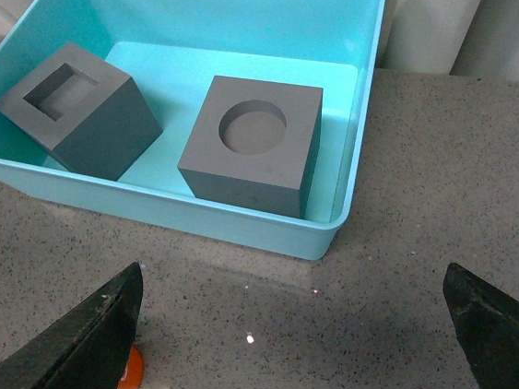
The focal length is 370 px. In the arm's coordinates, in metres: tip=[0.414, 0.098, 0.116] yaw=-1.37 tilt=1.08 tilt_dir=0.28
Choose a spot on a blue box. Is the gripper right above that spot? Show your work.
Blue box: pixel (182, 25)
Spot straight below the gripper: (303, 363)
Gap right in the picture ~ -0.113 m
Gap up in the picture ~ 0.337 m
Picture right, in the arm's axes = (cos(yaw), sin(yaw)) = (cos(-1.37), sin(-1.37)) = (0.199, -0.980)
Picture up, in the arm's axes = (-sin(yaw), cos(yaw)) = (0.980, 0.199)
Move = gap right * picture right + gap up * picture up = -0.113 * (0.199, -0.980) + 0.337 * (0.980, 0.199) = (0.308, 0.178) m
New position = tip + move = (0.414, 0.098) + (0.308, 0.178) = (0.722, 0.276) m
Distance to move = sqrt(0.308**2 + 0.178**2) = 0.356 m
Lined up (within 0.02 m)? 0.356 >= 0.02, so no
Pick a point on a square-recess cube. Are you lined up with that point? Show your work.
Square-recess cube: pixel (84, 110)
Spot straight below the gripper: (303, 363)
Gap right in the picture ~ -0.167 m
Gap up in the picture ~ 0.179 m
Picture right, in the arm's axes = (cos(yaw), sin(yaw)) = (cos(-1.37), sin(-1.37)) = (0.199, -0.980)
Picture up, in the arm's axes = (-sin(yaw), cos(yaw)) = (0.980, 0.199)
Move = gap right * picture right + gap up * picture up = -0.167 * (0.199, -0.980) + 0.179 * (0.980, 0.199) = (0.142, 0.199) m
New position = tip + move = (0.414, 0.098) + (0.142, 0.199) = (0.556, 0.297) m
Distance to move = sqrt(0.142**2 + 0.199**2) = 0.244 m
Lined up (within 0.02 m)? 0.244 >= 0.02, so no
